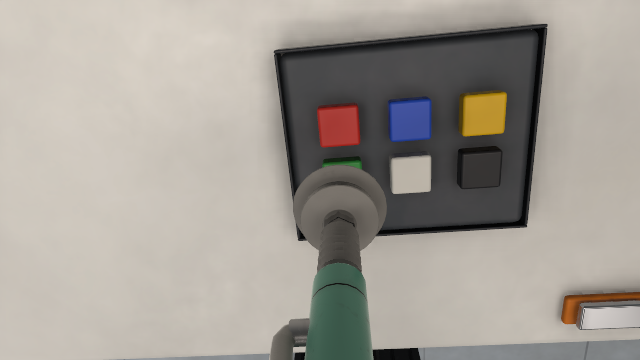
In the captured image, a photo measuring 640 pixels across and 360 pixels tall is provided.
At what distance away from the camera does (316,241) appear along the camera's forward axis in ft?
0.590

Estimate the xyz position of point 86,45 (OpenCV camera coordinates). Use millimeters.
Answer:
(-216, -124, 366)

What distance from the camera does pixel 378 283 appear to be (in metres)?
0.445

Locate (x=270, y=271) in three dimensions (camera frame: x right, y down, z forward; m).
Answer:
(-0.056, 0.103, 0.446)

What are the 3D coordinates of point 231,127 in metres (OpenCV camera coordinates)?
(-0.087, -0.051, 0.388)

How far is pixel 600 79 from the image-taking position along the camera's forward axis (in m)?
0.356

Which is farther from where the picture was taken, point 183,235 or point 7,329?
point 7,329

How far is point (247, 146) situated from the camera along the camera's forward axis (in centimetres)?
39.4

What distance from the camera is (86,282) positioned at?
0.463 meters

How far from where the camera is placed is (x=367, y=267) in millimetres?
438

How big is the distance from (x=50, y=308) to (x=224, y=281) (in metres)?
0.222

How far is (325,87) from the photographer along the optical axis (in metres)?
0.348

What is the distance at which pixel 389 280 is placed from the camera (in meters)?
0.443

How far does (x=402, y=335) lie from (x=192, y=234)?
0.271 metres

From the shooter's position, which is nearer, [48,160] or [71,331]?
[48,160]

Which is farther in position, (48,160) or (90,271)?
(90,271)

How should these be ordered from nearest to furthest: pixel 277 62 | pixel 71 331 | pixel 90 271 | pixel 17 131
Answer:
pixel 277 62, pixel 17 131, pixel 90 271, pixel 71 331

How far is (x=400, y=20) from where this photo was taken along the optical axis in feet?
1.136

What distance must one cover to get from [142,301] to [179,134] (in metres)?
0.216

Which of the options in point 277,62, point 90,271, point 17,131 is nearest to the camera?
point 277,62

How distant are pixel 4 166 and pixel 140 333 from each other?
0.242 metres

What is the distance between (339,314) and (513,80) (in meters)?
0.307

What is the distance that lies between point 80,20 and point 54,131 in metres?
0.115
